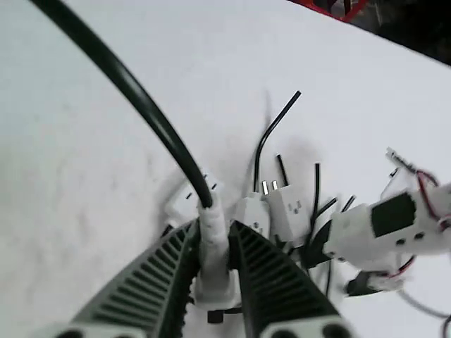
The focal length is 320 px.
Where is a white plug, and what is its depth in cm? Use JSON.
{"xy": [290, 218], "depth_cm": 29.0}
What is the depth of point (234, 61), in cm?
36.3
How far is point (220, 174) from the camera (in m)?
0.311
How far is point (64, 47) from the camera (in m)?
0.283
